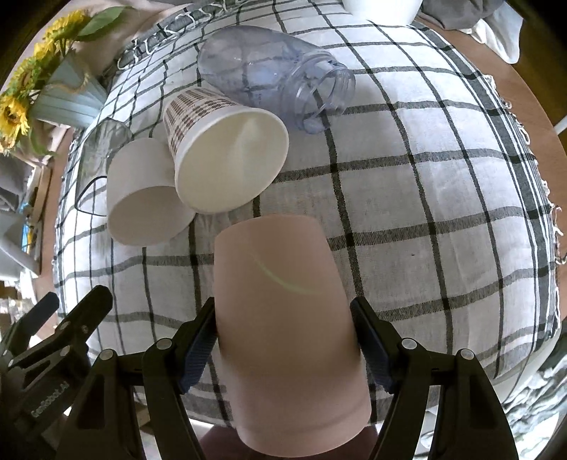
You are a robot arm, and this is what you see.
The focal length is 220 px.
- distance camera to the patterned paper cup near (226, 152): 4.2 inches
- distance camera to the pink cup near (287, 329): 3.0 inches
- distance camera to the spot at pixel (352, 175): 5.5 inches
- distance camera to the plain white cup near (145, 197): 4.3 inches
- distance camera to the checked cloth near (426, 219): 4.9 inches
